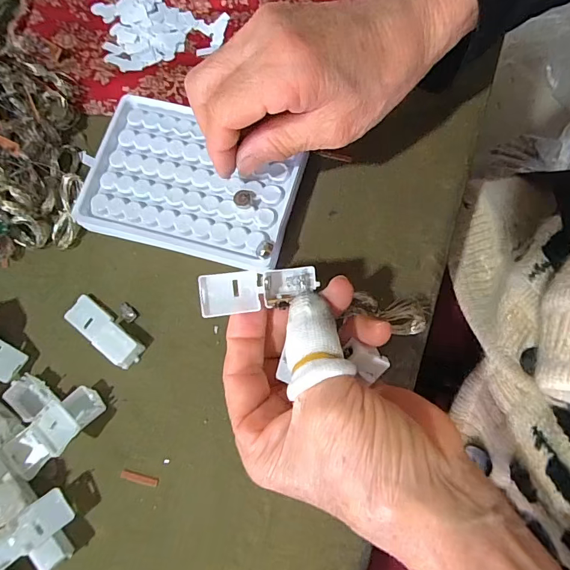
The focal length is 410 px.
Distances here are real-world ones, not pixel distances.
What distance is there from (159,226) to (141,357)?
8.2 centimetres

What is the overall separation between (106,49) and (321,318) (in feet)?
0.910

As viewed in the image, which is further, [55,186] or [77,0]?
[77,0]

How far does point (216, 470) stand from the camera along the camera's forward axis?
23.1 cm

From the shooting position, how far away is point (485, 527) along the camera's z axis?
15.6 cm

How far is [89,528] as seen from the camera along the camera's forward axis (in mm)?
229

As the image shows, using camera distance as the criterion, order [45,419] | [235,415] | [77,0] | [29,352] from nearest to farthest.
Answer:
[235,415], [45,419], [29,352], [77,0]

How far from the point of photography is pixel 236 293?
0.630 feet

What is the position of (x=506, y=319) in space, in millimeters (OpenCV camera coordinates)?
(140, 22, 258)

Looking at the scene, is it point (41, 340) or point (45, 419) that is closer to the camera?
point (45, 419)

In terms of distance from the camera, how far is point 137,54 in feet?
0.993

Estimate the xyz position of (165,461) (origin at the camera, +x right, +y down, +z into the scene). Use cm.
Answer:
(-6.9, 10.2, 23.5)

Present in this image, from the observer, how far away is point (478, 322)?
11.06 inches

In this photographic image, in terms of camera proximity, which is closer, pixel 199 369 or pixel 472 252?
pixel 199 369

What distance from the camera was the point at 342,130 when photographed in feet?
0.667

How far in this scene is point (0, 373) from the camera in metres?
0.243

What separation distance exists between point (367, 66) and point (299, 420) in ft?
0.522

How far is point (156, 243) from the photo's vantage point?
25.8 centimetres

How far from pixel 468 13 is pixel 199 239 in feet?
0.596

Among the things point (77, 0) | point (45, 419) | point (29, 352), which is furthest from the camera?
point (77, 0)

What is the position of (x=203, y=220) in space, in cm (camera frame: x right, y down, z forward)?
(-5.0, -4.0, 25.2)

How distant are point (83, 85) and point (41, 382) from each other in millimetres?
211

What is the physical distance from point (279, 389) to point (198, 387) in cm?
6.3
